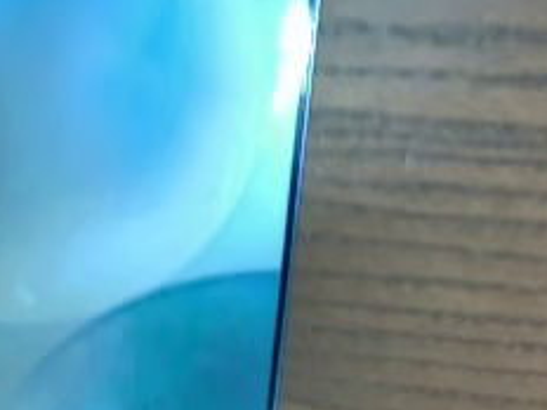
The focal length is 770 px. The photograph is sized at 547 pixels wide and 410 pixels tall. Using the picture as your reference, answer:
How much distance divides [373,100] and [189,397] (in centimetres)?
7.5

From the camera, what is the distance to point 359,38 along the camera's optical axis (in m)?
0.165

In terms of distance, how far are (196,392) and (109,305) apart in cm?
2.8

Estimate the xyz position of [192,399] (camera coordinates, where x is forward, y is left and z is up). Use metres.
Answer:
(0.166, 0.018, -0.043)

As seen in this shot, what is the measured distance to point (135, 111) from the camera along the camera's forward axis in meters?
0.152

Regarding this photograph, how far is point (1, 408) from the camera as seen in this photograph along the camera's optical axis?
161 millimetres

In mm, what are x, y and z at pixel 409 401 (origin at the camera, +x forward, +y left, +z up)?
(184, -32, -47)

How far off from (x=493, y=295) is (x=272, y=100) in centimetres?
7.0

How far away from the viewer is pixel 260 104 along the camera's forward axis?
155mm

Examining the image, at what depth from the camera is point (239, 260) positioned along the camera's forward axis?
0.161 m

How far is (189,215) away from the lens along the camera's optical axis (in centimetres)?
15.7

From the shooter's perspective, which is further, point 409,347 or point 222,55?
point 409,347

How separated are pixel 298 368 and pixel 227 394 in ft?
0.066

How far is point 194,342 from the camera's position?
6.42 inches

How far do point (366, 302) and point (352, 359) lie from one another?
0.014 metres

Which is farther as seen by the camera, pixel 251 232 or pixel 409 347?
pixel 409 347

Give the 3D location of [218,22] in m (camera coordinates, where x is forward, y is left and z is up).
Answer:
(0.151, 0.011, 0.034)

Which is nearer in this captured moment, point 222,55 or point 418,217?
point 222,55

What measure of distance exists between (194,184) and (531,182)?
7.4 cm

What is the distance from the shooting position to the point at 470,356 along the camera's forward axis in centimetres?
18.4

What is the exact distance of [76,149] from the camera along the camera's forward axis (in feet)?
0.498
